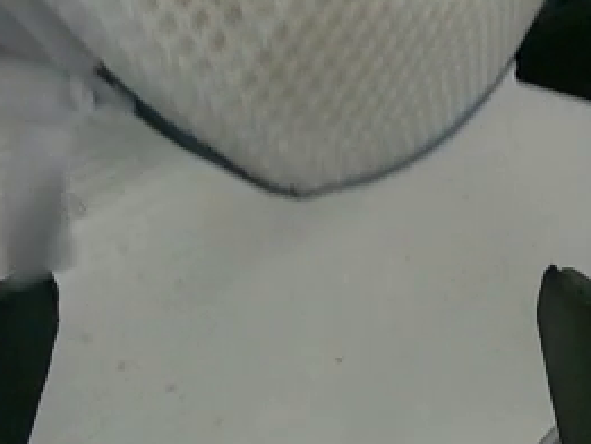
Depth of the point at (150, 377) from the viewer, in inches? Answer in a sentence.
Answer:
The camera sees the point at (150, 377) at a depth of 10.9in.
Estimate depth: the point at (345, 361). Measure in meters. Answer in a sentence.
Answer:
The estimated depth of the point at (345, 361) from the camera is 0.336m.
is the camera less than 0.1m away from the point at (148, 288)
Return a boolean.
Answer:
False
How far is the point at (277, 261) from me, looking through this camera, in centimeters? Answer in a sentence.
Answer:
The point at (277, 261) lies at roughly 30.7cm from the camera.
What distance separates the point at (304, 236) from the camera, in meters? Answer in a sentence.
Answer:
The point at (304, 236) is at a depth of 0.315m.
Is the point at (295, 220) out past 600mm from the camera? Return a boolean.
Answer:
False
